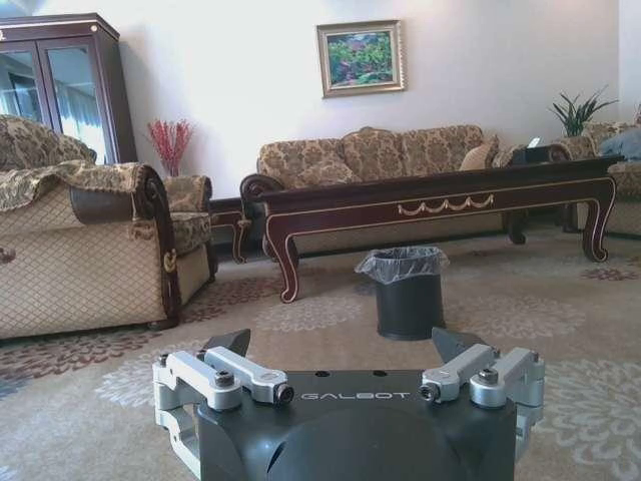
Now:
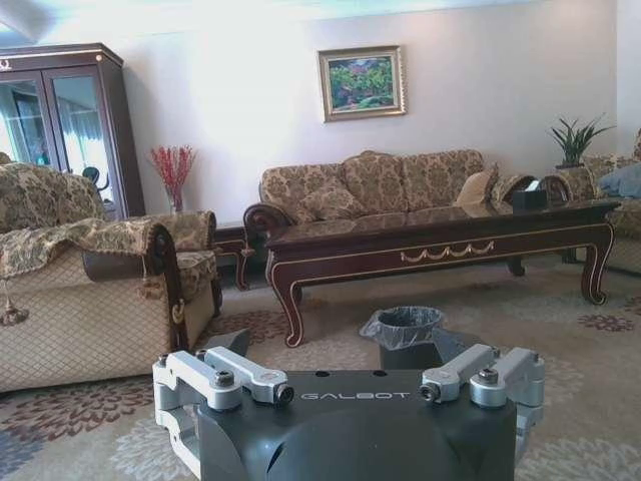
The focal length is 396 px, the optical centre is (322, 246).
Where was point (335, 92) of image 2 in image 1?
[333, 68]
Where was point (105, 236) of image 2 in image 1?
[94, 175]
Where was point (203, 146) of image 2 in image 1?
[201, 123]
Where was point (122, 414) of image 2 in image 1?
[111, 356]
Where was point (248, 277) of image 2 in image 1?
[246, 252]
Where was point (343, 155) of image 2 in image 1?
[341, 132]
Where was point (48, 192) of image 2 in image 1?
[39, 145]
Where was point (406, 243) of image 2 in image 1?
[403, 195]
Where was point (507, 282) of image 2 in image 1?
[507, 249]
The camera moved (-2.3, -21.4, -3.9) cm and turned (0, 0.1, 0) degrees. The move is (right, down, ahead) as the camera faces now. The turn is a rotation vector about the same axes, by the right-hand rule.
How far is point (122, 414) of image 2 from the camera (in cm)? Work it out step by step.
Same point in image 1: (111, 356)
Lens distortion: small
With the camera's turn undone = (111, 356) rotated by (0, -0.1, 0) degrees = (110, 356)
Shift in y = 356 - 414 = -58 px
Pixels from centre = 356 - 246 = 110 px
Depth = (focal length * move down - pixels from centre * move ahead) / shift = (396 * (-21.4) - 110 * (-3.9)) / (-58) = (-8474.4 - (-429)) / (-58) = -8045.4 / (-58) = 138.7 cm
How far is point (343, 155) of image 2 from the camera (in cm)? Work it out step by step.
Same point in image 1: (341, 132)
Lens distortion: small
With the camera's turn undone = (341, 132) rotated by (0, -0.1, 0) degrees = (340, 132)
Shift in y = 132 - 155 = -23 px
Pixels from centre = 132 - 246 = -114 px
Depth = (focal length * move down - pixels from centre * move ahead) / shift = (396 * (-21.4) - (-114) * (-3.9)) / (-23) = (-8474.4 - 444.6) / (-23) = -8919 / (-23) = 387.8 cm
